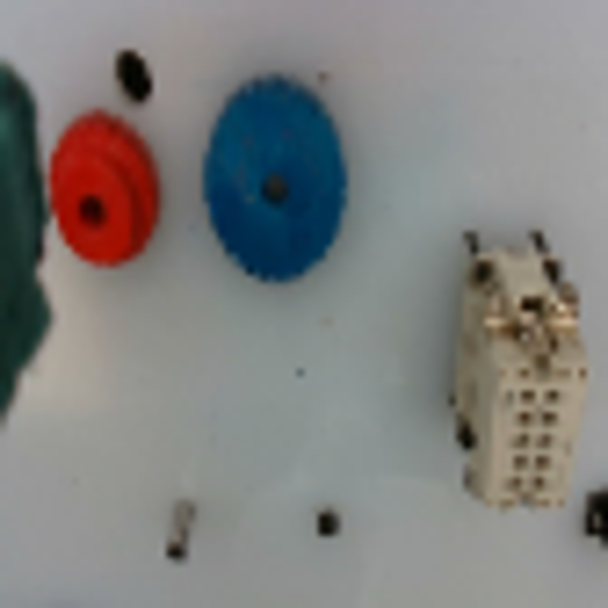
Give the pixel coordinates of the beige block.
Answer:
(517, 380)

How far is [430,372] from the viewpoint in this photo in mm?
294

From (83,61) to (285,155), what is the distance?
12.7cm

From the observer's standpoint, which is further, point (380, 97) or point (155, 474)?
point (155, 474)

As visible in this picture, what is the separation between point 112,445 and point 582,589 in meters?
0.34

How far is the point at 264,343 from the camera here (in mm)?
299

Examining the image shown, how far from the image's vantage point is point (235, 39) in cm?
24.7

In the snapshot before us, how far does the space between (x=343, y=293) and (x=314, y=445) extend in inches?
3.87

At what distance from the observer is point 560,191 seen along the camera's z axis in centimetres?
25.6

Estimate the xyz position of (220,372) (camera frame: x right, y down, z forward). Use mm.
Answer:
(-50, 38, 310)

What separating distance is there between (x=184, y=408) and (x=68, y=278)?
0.11 metres

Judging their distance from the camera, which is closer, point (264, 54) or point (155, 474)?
point (264, 54)

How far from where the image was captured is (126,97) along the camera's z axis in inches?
10.58

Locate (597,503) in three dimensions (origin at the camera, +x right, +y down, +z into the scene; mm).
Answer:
(180, 122, 300)

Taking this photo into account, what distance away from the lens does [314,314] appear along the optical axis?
0.942 feet

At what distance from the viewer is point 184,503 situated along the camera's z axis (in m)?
0.35

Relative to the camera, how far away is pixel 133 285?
0.31 metres
